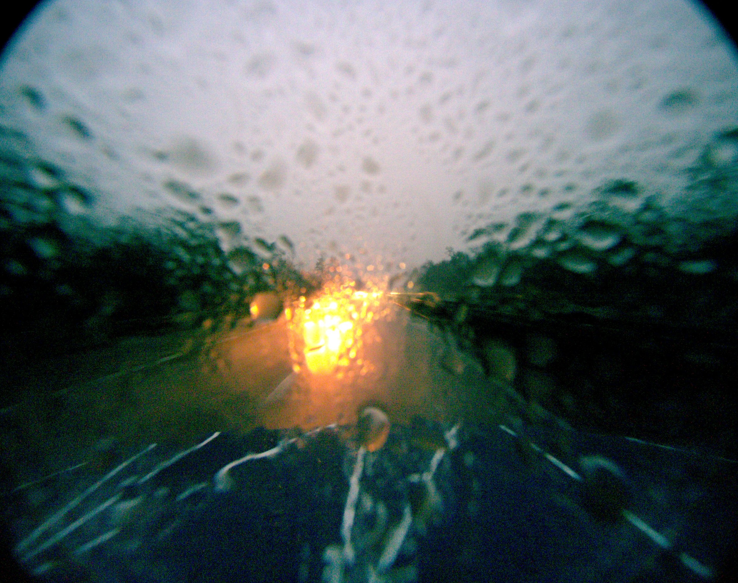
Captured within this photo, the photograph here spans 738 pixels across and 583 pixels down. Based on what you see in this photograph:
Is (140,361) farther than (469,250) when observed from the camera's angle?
No

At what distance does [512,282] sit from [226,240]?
6559cm

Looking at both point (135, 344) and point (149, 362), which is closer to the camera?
point (149, 362)

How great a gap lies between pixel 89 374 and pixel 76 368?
1.14 m

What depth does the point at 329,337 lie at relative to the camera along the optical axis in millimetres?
9576

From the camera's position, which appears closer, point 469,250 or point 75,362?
point 75,362

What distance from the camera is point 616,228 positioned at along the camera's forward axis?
38973 millimetres

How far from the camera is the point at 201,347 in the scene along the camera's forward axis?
867cm

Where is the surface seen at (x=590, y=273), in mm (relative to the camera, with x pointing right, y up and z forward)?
(28944, 2750, 34127)

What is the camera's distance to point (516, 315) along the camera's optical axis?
7.09 meters

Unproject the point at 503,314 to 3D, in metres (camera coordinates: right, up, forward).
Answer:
(4.24, -0.63, 8.26)

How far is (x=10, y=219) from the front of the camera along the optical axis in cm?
1303

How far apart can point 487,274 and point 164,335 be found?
7189 centimetres

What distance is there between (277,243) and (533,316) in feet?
260

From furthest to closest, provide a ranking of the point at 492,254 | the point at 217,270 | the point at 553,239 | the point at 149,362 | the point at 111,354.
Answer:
the point at 492,254, the point at 217,270, the point at 553,239, the point at 111,354, the point at 149,362

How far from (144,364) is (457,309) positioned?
1094 cm

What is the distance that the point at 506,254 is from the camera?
254 ft

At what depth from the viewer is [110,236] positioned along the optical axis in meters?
22.2

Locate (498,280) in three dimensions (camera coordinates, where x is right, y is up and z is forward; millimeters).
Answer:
(32826, 3498, 66451)

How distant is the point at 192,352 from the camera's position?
8.03 metres

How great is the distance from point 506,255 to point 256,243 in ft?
225

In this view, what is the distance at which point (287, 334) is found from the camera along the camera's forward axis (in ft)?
36.0

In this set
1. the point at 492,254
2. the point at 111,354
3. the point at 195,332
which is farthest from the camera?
the point at 492,254
